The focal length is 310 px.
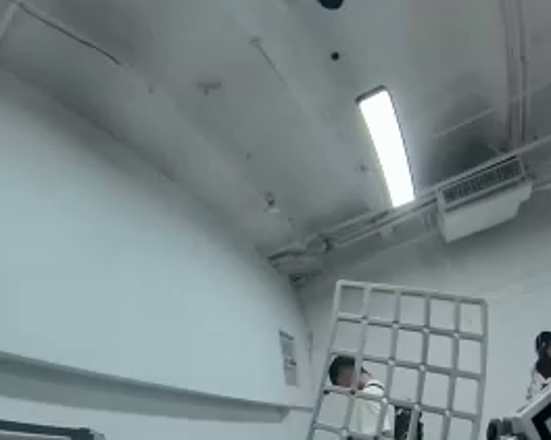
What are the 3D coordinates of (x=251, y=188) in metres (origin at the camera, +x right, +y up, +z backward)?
(-0.177, 0.240, -2.553)

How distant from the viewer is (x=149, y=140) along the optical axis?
2166 millimetres

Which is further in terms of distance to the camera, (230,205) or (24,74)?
(230,205)

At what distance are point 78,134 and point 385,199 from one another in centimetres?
295.9

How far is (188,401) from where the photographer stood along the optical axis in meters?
1.69

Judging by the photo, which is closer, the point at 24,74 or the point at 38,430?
the point at 38,430

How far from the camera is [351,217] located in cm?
366.1

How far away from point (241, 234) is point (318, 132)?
115.2 centimetres

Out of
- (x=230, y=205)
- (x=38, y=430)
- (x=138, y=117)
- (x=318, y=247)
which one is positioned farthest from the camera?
(x=318, y=247)

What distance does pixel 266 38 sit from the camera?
2134 mm

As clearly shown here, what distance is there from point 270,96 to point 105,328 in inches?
78.23

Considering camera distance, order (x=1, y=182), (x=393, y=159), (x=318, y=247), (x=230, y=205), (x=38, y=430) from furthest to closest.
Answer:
(x=318, y=247) > (x=230, y=205) > (x=393, y=159) > (x=1, y=182) > (x=38, y=430)

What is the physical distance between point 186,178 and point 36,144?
1.27 meters

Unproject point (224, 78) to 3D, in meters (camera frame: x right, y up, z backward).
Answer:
(-0.291, 0.991, -2.236)

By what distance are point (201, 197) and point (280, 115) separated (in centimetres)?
89.8

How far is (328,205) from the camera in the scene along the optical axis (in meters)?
3.49

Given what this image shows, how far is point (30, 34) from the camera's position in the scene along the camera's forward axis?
4.511 ft

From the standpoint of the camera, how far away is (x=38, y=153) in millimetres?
1339

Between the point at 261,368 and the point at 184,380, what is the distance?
1.01 metres

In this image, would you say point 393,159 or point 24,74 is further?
point 393,159

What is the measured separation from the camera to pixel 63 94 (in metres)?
1.70

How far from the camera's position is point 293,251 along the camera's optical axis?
358.1 cm

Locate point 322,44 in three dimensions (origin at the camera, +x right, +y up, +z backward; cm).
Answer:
(38.7, 118.6, -228.8)
